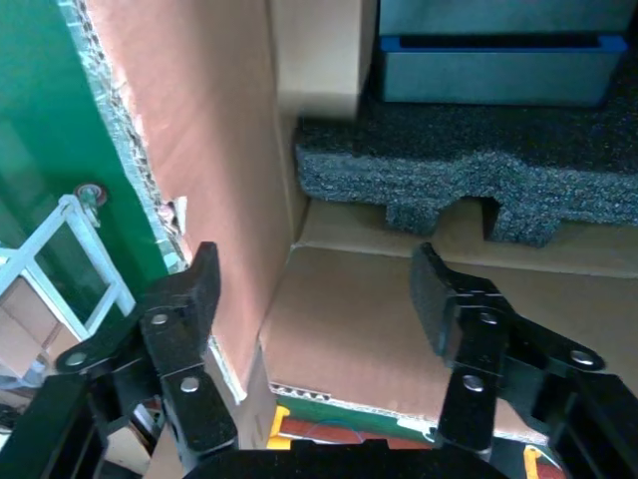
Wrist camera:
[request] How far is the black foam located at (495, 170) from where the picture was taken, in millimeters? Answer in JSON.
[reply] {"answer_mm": 307}
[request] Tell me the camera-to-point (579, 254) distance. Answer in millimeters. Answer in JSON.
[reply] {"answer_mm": 347}
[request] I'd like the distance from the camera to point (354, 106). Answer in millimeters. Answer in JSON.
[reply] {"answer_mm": 328}
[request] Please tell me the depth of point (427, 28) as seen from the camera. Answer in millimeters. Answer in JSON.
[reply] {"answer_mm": 331}
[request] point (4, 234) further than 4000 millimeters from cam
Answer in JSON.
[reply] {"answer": false}
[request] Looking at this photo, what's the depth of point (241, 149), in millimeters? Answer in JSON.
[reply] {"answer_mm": 229}
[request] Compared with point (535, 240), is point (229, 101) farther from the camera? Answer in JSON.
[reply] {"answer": false}
